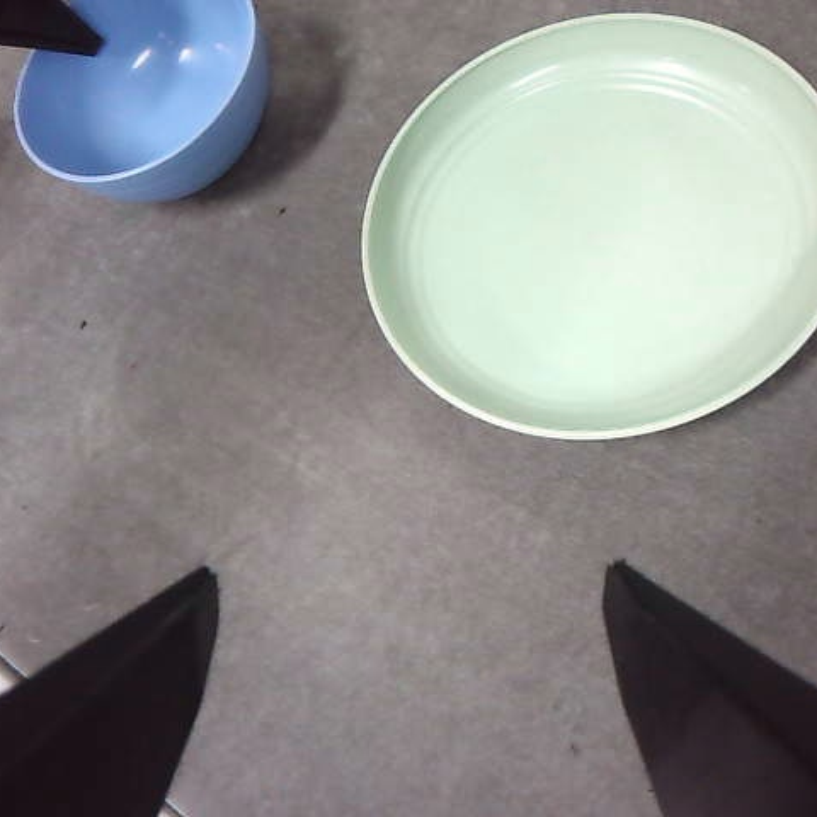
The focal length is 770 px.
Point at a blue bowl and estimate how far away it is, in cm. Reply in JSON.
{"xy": [145, 119], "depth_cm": 43.2}
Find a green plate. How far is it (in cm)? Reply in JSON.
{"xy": [610, 222], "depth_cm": 34.2}
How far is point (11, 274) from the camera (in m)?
0.433
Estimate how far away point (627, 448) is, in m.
0.312
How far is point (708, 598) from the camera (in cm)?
28.6
